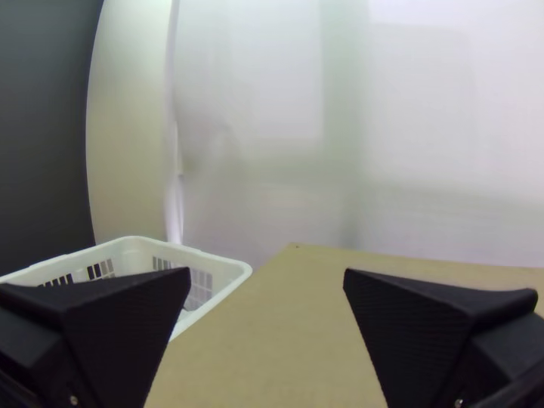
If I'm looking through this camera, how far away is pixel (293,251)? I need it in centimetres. about 54.6 centimetres
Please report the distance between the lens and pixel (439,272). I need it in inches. about 16.4 inches
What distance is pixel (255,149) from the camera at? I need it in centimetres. about 67.1 centimetres
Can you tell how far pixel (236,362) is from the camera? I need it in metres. about 0.237 metres
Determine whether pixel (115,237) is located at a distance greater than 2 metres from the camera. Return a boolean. false
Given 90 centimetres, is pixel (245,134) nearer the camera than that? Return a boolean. true
